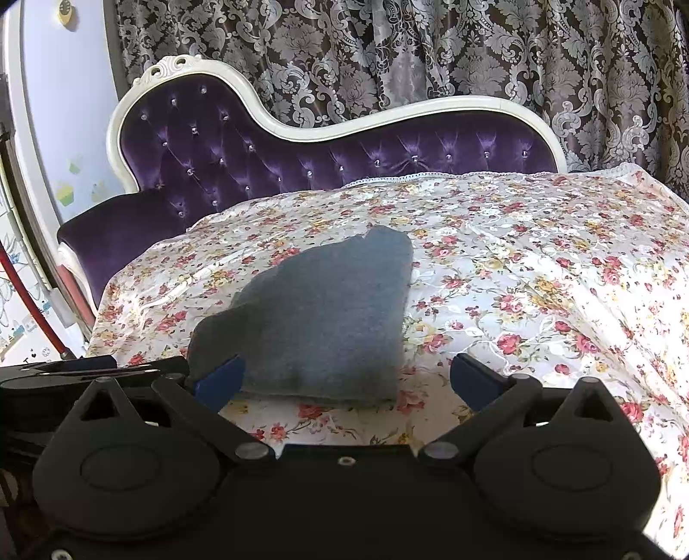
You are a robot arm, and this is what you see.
(1) How far off is point (249, 99) from whoever took this picture, in mm?
Solution: Looking through the camera, point (249, 99) is about 779 millimetres away.
(2) So which is further, point (461, 203) or point (586, 214)?
Solution: Between point (461, 203) and point (586, 214), the object deeper in the scene is point (461, 203).
(3) How far back from the lens is point (409, 286), in mm?
Solution: From the lens, point (409, 286) is about 348 millimetres away.
(4) Work out how far point (275, 51) is from the camera's viewpoint. In mm, please.
Solution: The picture puts point (275, 51) at a depth of 679 millimetres.
(5) What's the length of the vector from point (249, 99) to point (379, 243), in mm?
Solution: The estimated distance from point (379, 243) to point (249, 99) is 678 millimetres.
(6) Need depth of point (379, 243) from the camera. In mm, please.
Solution: The scene depth at point (379, 243) is 429 millimetres.
